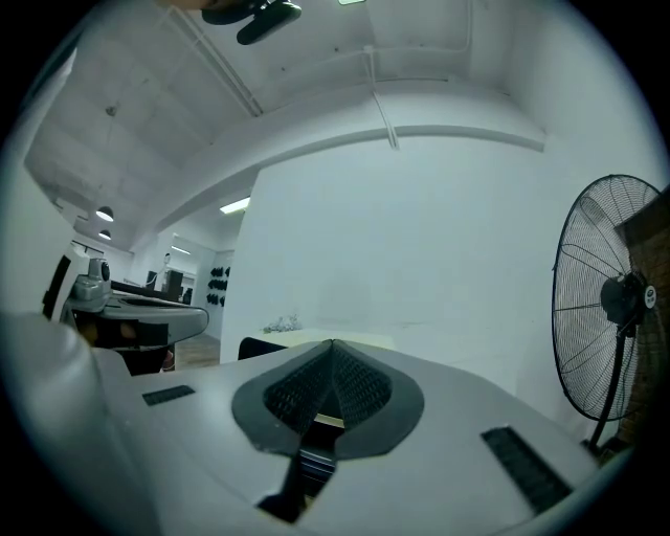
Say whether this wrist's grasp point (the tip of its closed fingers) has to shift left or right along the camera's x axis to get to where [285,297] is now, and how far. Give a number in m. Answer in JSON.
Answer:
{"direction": "left", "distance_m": 0.221}

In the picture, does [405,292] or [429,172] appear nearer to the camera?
[405,292]

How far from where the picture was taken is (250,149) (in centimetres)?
116.9

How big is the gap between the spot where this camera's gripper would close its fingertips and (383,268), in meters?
0.535

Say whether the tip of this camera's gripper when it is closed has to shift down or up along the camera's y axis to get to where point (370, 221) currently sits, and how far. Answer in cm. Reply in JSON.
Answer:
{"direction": "up", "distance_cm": 24.8}

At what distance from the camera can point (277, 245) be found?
0.792 meters

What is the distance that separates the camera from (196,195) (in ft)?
4.388

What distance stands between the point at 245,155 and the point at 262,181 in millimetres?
518

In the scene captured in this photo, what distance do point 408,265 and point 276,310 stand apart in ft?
1.976

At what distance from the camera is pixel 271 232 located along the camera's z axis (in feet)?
2.727

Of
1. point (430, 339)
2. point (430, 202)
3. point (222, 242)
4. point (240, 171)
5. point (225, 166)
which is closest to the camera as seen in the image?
point (430, 339)

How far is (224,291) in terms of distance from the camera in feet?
11.064

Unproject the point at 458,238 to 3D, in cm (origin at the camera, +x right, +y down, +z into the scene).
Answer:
(49.4, -11.1, 53.9)

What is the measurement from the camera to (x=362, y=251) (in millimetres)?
645

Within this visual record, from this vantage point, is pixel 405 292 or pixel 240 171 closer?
pixel 405 292

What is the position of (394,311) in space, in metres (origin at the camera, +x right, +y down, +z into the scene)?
(0.216, 0.168, 0.547)

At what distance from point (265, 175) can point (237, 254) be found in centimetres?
62.6

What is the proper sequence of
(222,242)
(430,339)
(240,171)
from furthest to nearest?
(222,242) > (240,171) > (430,339)

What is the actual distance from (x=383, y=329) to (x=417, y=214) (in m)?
0.493

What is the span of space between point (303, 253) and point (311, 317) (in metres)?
0.293

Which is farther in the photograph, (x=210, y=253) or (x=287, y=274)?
(x=210, y=253)

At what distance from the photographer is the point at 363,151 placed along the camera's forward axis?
2.636 feet

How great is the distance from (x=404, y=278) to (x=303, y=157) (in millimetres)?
1000

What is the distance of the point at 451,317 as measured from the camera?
47.6 cm

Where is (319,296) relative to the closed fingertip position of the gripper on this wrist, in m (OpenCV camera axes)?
(-0.057, 0.077, 0.542)

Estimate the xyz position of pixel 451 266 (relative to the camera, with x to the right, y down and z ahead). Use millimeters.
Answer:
(443, 3, 522)

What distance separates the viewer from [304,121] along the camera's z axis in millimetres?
1032
